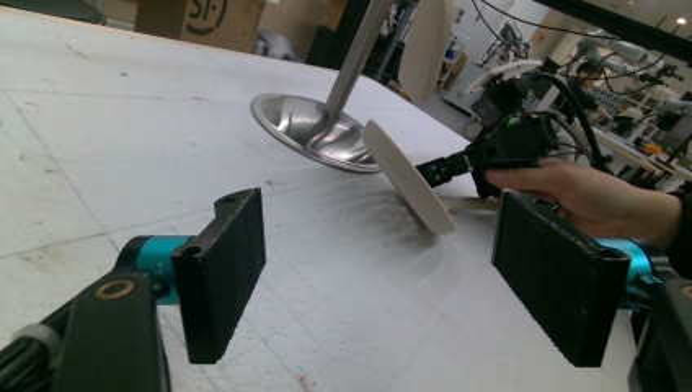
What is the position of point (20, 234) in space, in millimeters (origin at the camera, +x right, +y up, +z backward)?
(-126, -15, -136)

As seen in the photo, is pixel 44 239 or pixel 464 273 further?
pixel 464 273

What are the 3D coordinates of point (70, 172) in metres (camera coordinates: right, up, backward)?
(-0.135, 0.012, -0.173)

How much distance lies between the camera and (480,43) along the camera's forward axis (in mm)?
4138

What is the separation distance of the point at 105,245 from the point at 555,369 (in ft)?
0.826

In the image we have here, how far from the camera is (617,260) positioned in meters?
0.063

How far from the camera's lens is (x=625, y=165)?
241.2cm

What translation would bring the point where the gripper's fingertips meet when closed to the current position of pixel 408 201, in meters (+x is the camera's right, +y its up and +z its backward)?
(0.036, 0.003, -0.143)

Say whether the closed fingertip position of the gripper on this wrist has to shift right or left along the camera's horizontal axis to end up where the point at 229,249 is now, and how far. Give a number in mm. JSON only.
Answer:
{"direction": "left", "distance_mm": 34}

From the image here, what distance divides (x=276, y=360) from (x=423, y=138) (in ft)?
1.421

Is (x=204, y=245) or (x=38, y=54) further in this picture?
(x=38, y=54)

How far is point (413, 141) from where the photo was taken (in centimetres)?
48.2

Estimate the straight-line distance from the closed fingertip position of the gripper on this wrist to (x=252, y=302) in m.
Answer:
0.079

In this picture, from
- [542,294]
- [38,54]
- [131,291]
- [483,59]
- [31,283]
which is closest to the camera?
[131,291]

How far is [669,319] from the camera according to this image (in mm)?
58

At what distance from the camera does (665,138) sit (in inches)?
127.03

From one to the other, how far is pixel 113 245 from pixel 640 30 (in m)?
1.187

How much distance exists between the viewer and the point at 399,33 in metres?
3.452

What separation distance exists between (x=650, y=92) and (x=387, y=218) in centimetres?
426.9

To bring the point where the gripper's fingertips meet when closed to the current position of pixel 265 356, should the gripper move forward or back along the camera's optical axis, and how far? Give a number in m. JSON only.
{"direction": "forward", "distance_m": 0.026}

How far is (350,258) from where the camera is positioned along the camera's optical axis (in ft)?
0.701

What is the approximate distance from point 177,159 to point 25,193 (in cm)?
7.8

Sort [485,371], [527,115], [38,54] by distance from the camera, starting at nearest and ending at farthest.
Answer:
[485,371] < [38,54] < [527,115]

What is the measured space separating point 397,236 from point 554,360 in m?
0.125

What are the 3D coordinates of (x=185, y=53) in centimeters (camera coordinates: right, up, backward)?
(-17.1, 15.2, -37.5)

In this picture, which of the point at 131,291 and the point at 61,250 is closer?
the point at 131,291

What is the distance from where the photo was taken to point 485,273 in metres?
0.271
